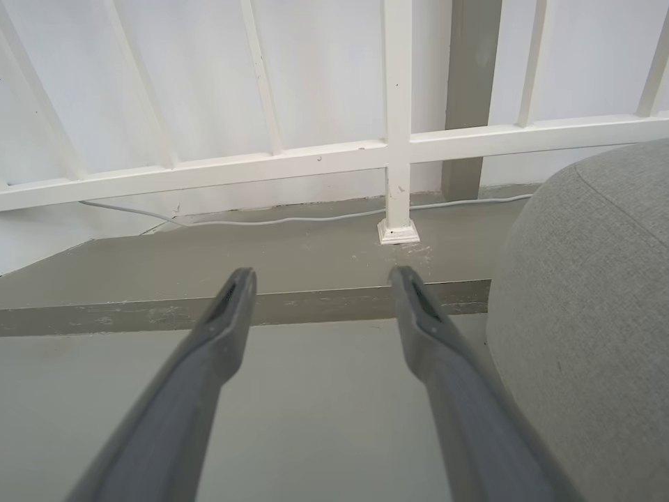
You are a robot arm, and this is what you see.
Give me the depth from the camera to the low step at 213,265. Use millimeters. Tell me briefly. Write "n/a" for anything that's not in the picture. Around 645 millimetres.
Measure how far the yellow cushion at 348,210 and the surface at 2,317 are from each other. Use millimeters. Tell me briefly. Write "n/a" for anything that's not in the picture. n/a
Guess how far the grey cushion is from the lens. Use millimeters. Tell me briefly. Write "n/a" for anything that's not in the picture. The grey cushion sits about 193 millimetres away.
